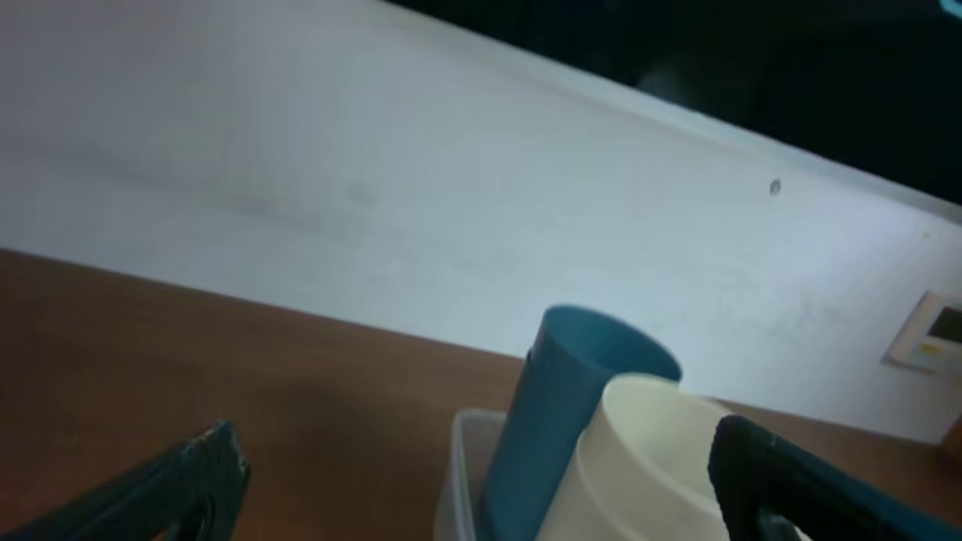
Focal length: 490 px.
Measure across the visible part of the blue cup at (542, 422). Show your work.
Physical size ≈ 14.3 cm
Opposite edges: (486, 484), (629, 328)
Apparent size = √((629 − 486)² + (484 − 328)²) = 212 px
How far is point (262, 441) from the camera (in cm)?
41.0
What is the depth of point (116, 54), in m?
0.507
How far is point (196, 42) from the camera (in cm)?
51.5
